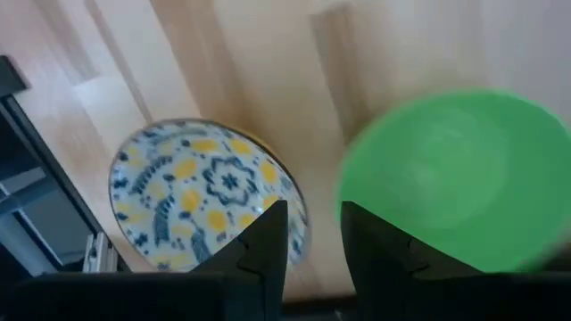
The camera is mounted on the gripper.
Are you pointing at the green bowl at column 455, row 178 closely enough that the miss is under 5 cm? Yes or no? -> No.
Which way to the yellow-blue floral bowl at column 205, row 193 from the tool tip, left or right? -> left
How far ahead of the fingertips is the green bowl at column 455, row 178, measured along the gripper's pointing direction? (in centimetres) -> 7.6
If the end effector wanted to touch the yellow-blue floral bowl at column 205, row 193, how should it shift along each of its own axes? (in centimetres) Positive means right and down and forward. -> (-6.9, 3.9, 9.5)
